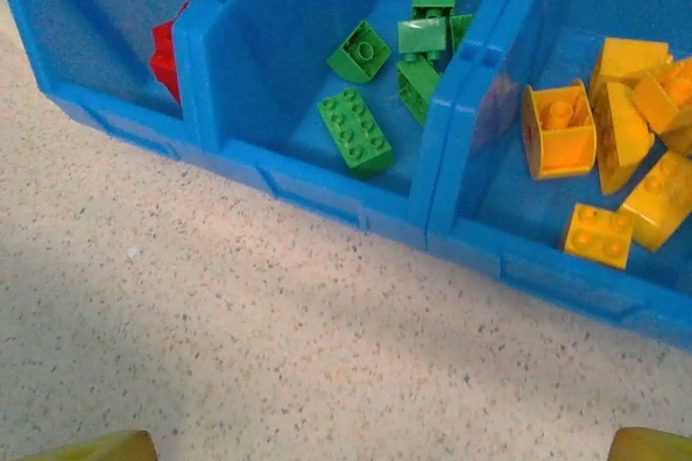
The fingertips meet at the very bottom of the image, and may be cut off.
Operator: Relative to my gripper, is the tray seen at column 548, row 274 on the left or the right?
Robot: Hmm, right.
Operator: how much further does the gripper need to advance to be level with the tray seen at column 548, row 274
Robot: Estimated 140 mm.
